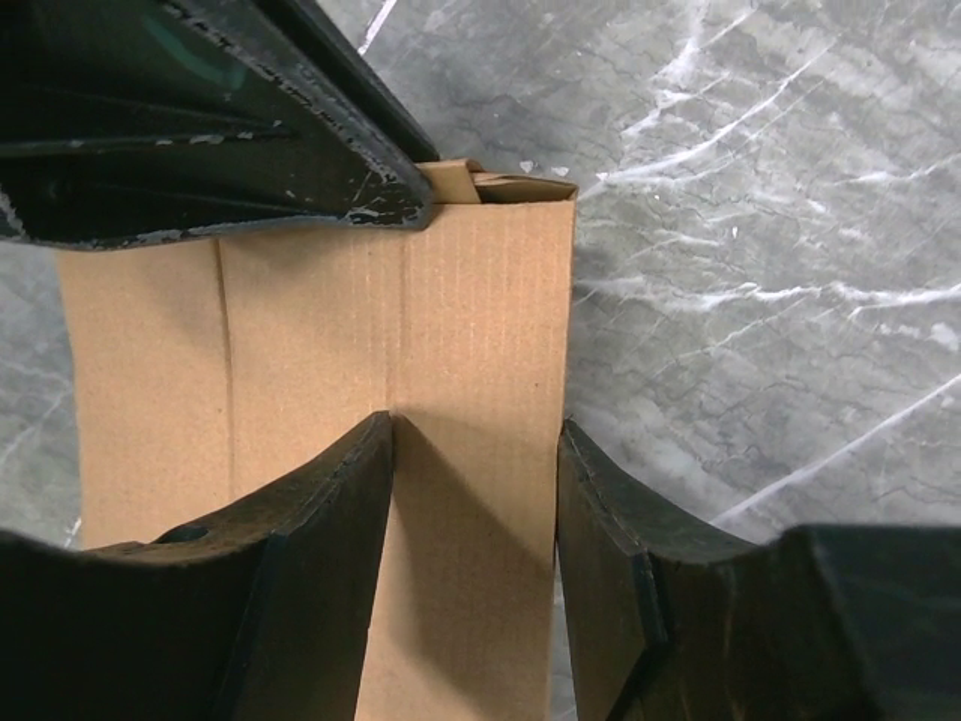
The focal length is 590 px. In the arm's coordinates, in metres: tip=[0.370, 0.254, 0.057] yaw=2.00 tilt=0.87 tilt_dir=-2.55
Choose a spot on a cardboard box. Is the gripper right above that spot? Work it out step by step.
Cardboard box: at (228, 353)
Spot straight below the gripper: (470, 430)
Offset right in the image ≈ -0.067 m
Offset up in the image ≈ 0.019 m
Image right, in the arm's axes = (cos(yaw), sin(yaw)) = (cos(2.00), sin(2.00)) = (-0.416, 0.909)
Image up, in the arm's axes = (-sin(yaw), cos(yaw)) = (-0.909, -0.416)
Move = offset right * image right + offset up * image up = -0.067 * (-0.416, 0.909) + 0.019 * (-0.909, -0.416) = (0.011, -0.069) m
Goal = tip + move = (0.370, 0.254) + (0.011, -0.069) = (0.381, 0.185) m
Length of the move = sqrt(0.011^2 + (-0.069)^2) = 0.070 m
Lined up (within 0.02 m)? 0.070 >= 0.02, so no
